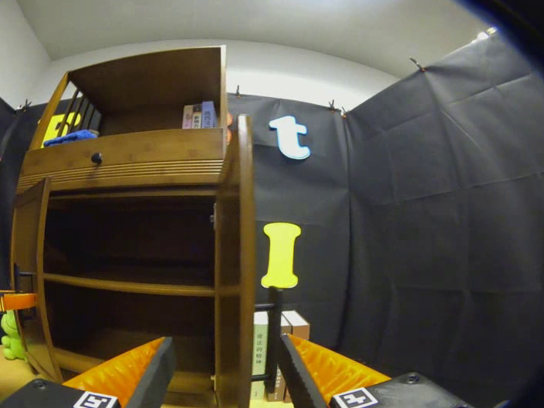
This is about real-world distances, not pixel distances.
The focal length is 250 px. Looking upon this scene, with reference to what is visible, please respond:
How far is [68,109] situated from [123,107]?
27.2 cm

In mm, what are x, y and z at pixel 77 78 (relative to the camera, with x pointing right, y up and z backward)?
(-675, 574, -594)

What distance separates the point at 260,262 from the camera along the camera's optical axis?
3.446ft

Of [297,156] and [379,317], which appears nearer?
[379,317]

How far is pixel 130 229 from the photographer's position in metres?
0.769

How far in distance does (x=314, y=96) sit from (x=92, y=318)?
176.0 centimetres

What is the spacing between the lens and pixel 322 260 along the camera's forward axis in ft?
3.689

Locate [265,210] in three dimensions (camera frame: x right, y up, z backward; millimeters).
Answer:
(-27, -35, -1105)

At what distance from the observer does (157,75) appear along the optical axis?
71.7cm

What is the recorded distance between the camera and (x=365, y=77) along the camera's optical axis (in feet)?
6.566

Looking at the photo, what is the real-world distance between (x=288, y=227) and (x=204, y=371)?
76.3 centimetres

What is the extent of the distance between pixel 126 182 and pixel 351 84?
210.3 cm

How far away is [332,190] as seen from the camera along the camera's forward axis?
121.9cm

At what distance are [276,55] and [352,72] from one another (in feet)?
2.420

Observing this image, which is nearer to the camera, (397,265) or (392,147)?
(397,265)

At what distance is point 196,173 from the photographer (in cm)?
48.7

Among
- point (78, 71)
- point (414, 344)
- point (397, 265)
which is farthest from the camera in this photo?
point (397, 265)

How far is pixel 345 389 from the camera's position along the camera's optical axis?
0.248ft

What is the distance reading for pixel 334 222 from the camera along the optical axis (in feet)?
3.872

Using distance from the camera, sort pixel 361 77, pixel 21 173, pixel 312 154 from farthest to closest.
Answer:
pixel 361 77
pixel 312 154
pixel 21 173

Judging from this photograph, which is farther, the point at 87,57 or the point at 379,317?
the point at 87,57

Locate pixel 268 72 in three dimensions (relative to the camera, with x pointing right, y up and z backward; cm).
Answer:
(3.0, 115.2, -167.5)

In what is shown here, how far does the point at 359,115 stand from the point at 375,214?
0.619 meters
